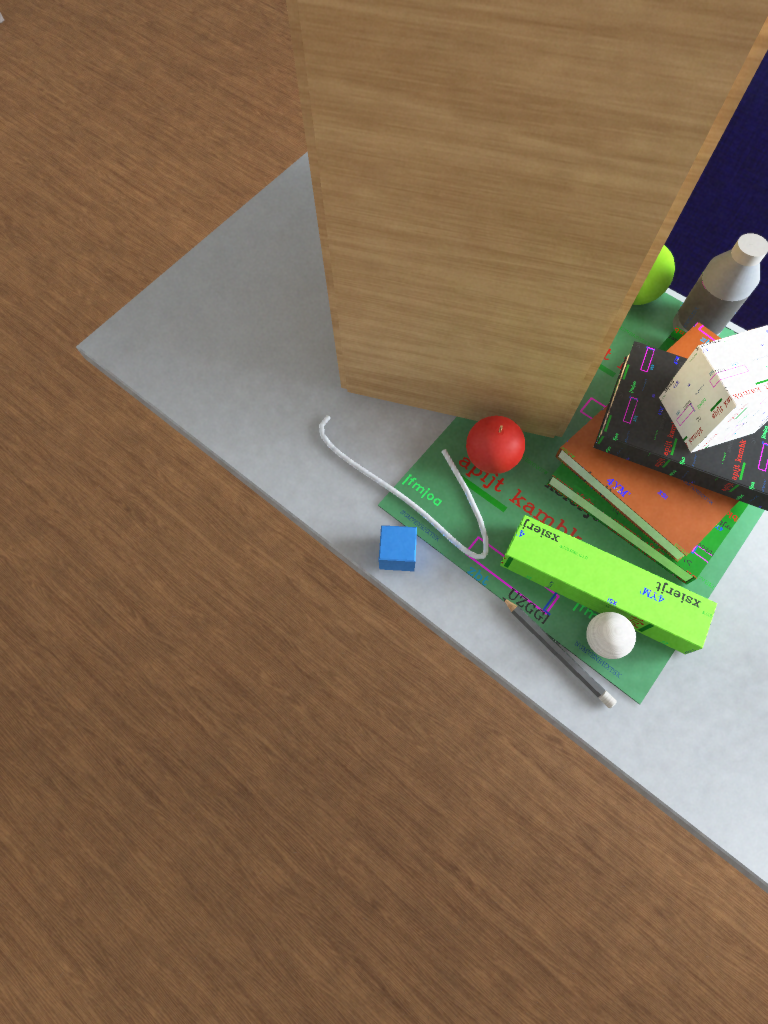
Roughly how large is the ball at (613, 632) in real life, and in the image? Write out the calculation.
True span: about 4.1 cm
Edge pixels: (594, 651), (627, 619)
Apparent span = sqrt((627 - 594)^2 + (651 - 619)^2) = 46 px
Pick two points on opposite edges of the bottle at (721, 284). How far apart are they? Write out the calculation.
True span: about 5.2 cm
Edge pixels: (703, 272), (745, 300)
Apparent span = sqrt((745 - 703)^2 + (300 - 272)^2) = 50 px
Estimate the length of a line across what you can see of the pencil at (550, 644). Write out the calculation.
True span: about 13.7 cm
Edge pixels: (502, 597), (613, 705)
Apparent span = sqrt((613 - 502)^2 + (705 - 597)^2) = 155 px
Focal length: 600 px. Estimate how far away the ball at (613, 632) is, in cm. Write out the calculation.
Depth = focal length * true span / apparent span = 600 * 4.1 / 46 = 53.5 cm
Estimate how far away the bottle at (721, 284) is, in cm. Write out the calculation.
Depth = focal length * true span / apparent span = 600 * 5.2 / 50 = 62.4 cm
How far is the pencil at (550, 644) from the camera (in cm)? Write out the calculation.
Depth = focal length * true span / apparent span = 600 * 13.7 / 155 = 53.0 cm
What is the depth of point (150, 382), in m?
0.698
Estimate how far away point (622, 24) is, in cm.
30.0
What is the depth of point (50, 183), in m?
2.140
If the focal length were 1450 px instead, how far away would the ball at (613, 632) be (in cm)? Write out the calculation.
Depth = focal length * true span / apparent span = 1450 * 4.1 / 46 = 129.2 cm
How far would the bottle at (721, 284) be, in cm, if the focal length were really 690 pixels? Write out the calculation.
Depth = focal length * true span / apparent span = 690 * 5.2 / 50 = 71.8 cm
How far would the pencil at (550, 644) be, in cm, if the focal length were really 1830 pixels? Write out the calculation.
Depth = focal length * true span / apparent span = 1830 * 13.7 / 155 = 161.7 cm
